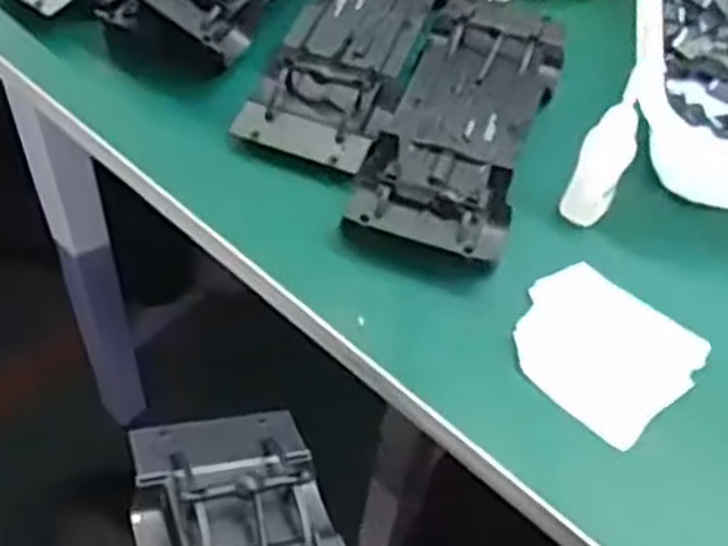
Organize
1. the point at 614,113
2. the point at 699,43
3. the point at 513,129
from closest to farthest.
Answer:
the point at 614,113
the point at 513,129
the point at 699,43

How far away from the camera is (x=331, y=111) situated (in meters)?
0.491

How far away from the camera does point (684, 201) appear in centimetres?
48.6

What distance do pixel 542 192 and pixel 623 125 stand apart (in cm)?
6.1

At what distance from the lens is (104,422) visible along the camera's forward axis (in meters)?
1.164

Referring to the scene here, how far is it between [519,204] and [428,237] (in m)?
0.059

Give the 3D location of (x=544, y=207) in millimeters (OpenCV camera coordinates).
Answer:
(92, -34, 474)

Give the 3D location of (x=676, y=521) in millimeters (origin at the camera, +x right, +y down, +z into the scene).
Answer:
(129, 103, 390)

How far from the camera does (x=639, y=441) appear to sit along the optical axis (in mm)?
404

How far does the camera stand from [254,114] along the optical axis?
1.572 feet

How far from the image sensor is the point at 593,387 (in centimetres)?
41.6

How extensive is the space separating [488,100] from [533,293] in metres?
0.114

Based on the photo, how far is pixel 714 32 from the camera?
0.548 meters

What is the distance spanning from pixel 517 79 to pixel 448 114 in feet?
0.161

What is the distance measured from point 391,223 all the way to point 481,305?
5.7 centimetres

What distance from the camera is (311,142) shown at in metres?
0.474

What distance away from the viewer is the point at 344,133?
0.475 meters

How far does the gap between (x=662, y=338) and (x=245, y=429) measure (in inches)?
7.68

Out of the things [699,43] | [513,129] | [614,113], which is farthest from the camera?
[699,43]

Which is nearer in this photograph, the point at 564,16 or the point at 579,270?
the point at 579,270

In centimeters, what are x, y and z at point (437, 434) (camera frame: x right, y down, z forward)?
(3.2, 7.1, 40.9)

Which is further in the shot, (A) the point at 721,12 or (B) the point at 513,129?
(A) the point at 721,12

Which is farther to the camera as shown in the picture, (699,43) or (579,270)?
(699,43)
